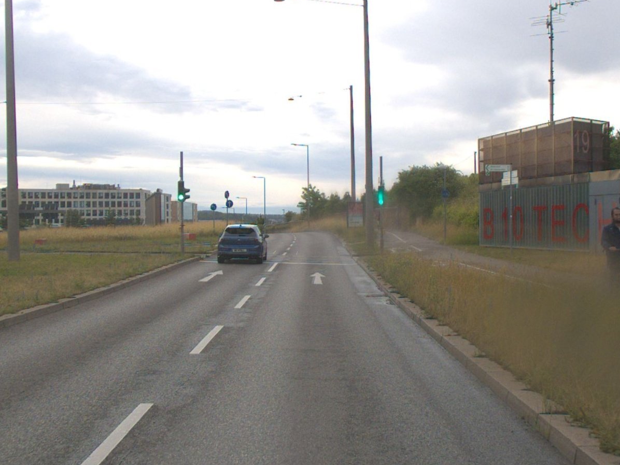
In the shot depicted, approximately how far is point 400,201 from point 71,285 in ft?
178

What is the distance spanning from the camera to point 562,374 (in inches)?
308

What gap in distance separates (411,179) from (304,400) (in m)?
63.5

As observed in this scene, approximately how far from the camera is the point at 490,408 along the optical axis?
7476 mm

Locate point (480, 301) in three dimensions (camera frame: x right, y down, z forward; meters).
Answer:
(2.57, 0.99, 12.60)

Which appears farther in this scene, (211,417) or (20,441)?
(211,417)

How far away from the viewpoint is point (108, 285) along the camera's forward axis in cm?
1941

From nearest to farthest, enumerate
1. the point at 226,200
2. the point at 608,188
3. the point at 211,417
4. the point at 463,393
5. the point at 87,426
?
1. the point at 87,426
2. the point at 211,417
3. the point at 463,393
4. the point at 608,188
5. the point at 226,200

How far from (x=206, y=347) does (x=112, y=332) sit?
2043 millimetres

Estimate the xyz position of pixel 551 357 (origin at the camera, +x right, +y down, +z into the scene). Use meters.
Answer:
(2.52, 1.24, 8.74)

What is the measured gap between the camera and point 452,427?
21.6ft

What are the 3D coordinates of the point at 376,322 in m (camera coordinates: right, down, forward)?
(1.10, 1.42, 13.87)

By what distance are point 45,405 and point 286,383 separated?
91.5 inches

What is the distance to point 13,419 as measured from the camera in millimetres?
6571

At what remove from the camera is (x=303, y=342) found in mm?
11113

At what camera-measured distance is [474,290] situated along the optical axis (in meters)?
14.2

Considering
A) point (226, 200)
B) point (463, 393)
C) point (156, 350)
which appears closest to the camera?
point (463, 393)

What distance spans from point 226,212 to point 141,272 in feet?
146

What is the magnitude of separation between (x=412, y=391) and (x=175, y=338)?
4396 millimetres

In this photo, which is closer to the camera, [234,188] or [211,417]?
[211,417]

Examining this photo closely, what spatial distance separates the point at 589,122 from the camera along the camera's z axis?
3524 cm

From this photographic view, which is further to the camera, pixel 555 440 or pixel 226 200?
pixel 226 200

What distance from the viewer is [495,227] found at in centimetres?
4119
